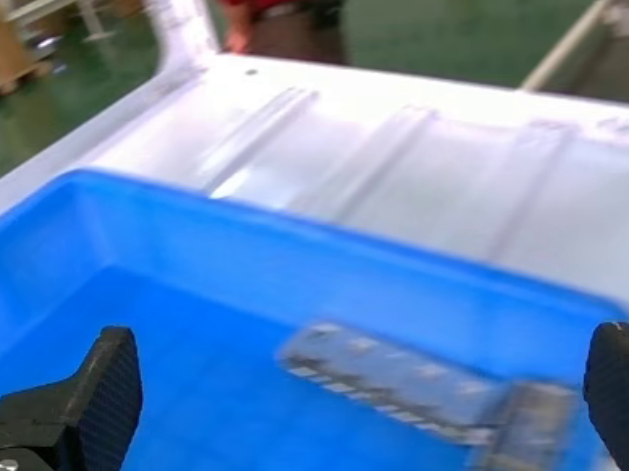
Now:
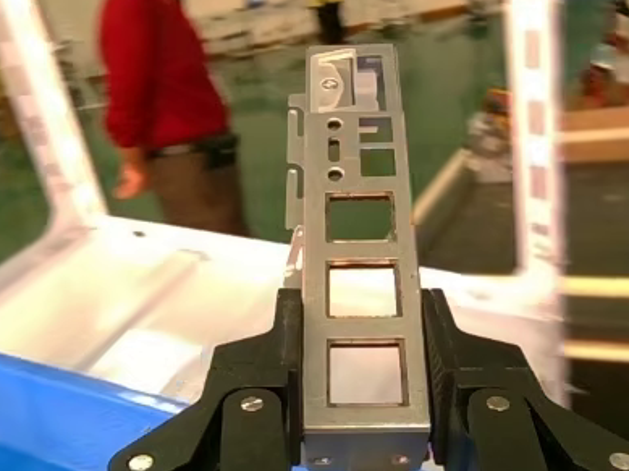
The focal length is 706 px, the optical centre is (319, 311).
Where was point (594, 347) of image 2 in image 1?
out of view
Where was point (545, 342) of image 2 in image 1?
out of view
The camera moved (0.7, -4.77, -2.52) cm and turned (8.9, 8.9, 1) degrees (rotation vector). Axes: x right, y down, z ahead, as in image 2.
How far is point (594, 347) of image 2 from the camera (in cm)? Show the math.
In image 1: out of view, so can't triangulate
Depth ~ 105.4 cm
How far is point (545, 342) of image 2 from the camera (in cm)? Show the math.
In image 1: out of view, so can't triangulate
Depth ~ 60.8 cm
